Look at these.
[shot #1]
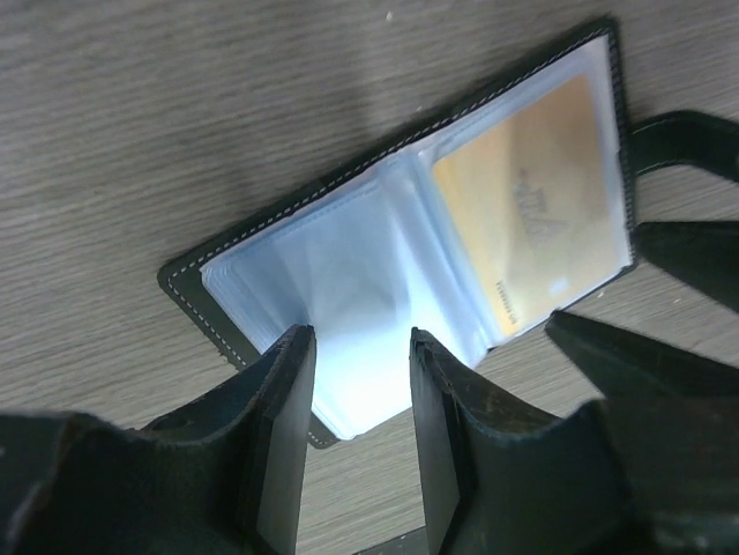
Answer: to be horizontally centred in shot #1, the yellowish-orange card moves left.
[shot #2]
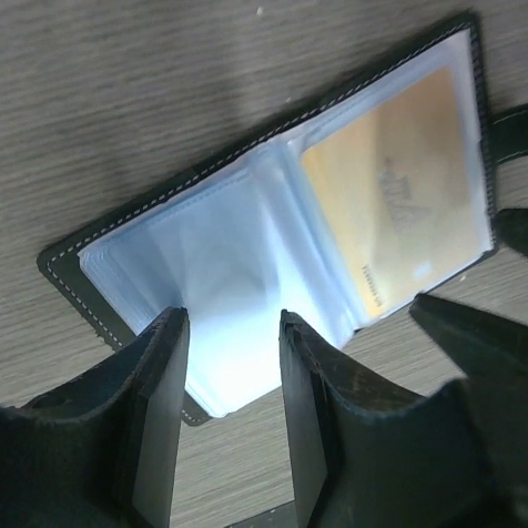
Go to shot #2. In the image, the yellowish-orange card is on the right.
